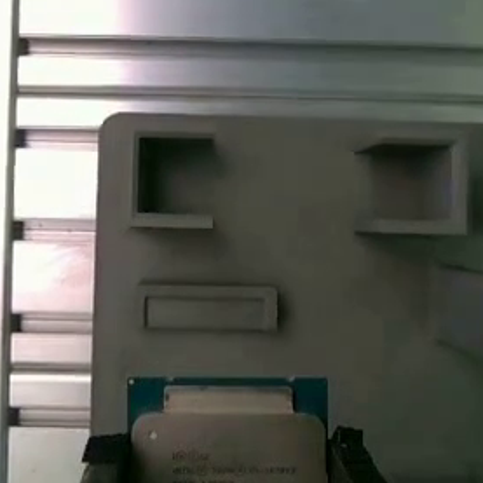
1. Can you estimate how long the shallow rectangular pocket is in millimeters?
approximately 54 mm
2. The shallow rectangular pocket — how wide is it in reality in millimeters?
approximately 18 mm
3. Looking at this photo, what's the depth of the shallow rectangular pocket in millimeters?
approximately 281 mm
